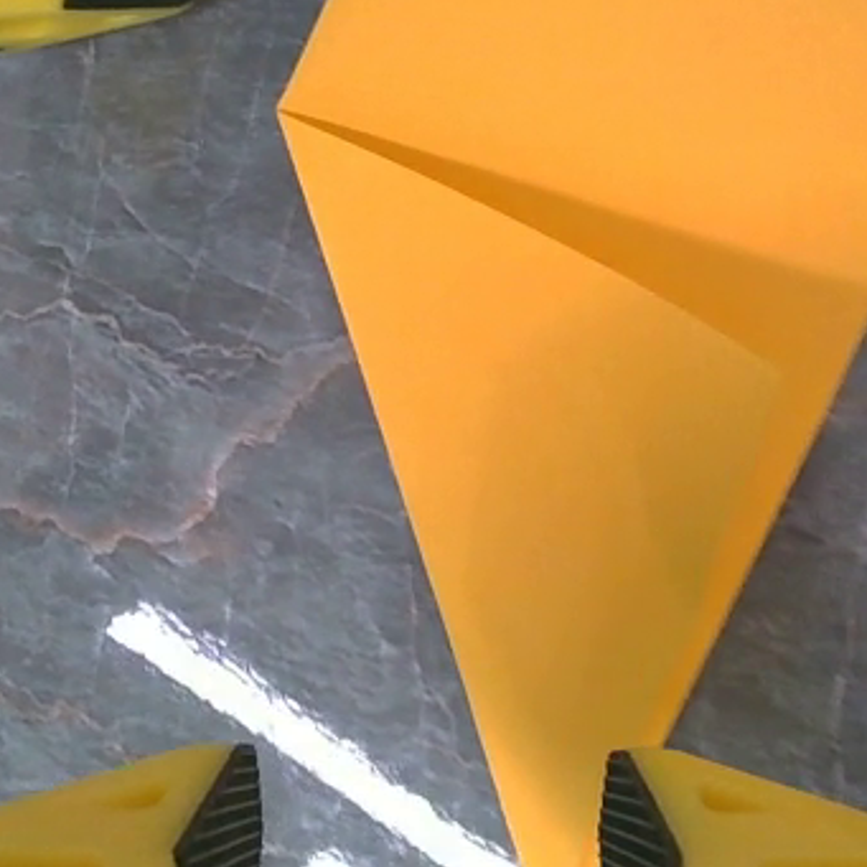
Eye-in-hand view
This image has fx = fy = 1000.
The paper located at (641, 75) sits 107mm from the gripper's fingertips.
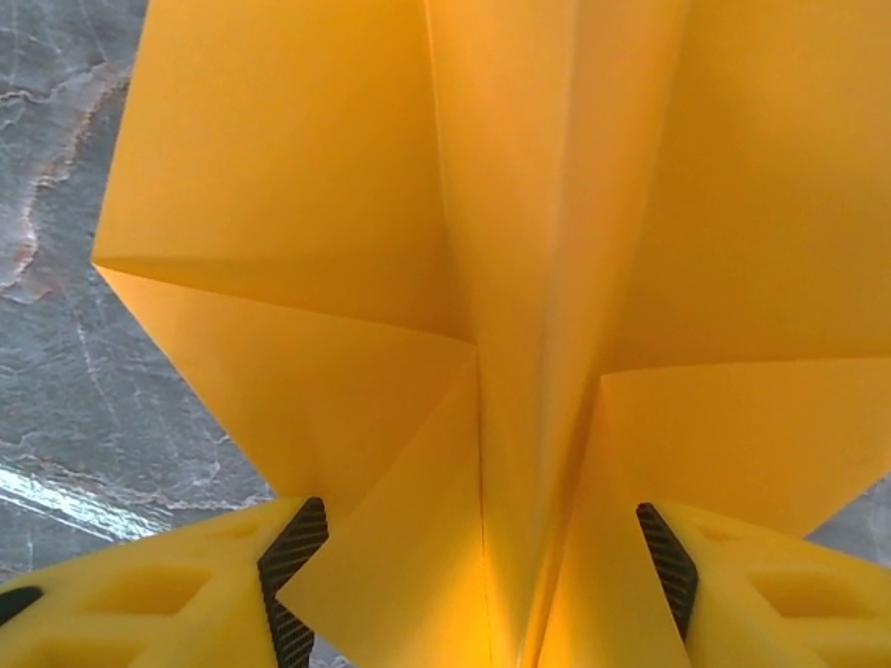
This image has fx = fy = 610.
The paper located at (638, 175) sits 58mm from the gripper's fingertips.
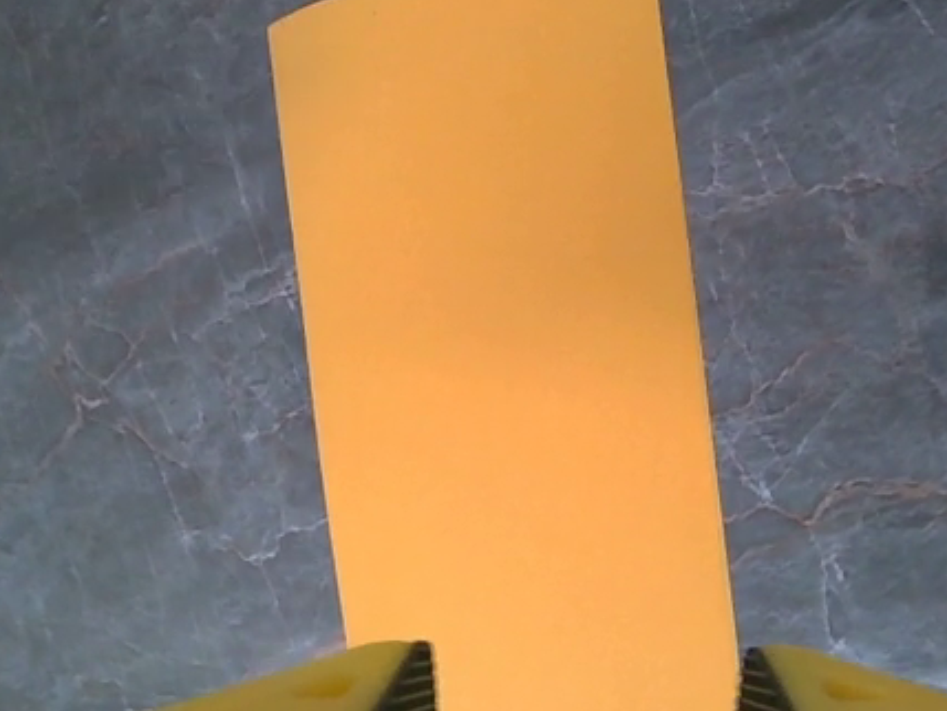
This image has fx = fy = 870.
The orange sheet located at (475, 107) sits 126mm from the gripper's fingertips.
